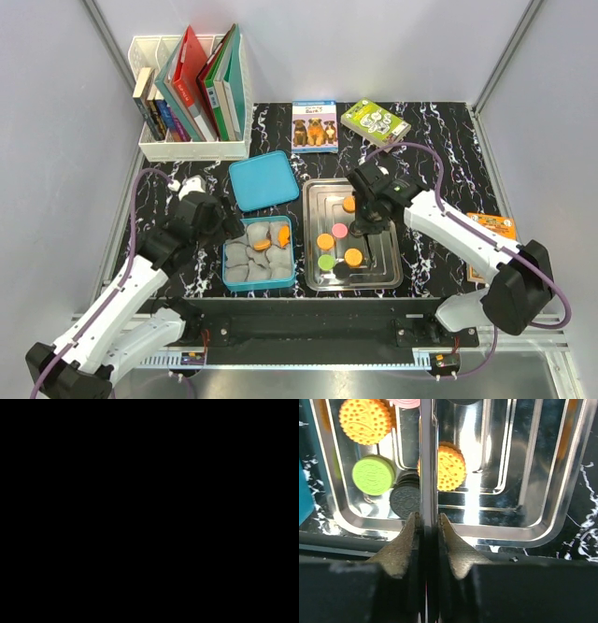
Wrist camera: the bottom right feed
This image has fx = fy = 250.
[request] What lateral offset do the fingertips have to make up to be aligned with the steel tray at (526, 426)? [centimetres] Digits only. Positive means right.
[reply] 8.7
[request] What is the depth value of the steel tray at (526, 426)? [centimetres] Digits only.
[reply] 22.7
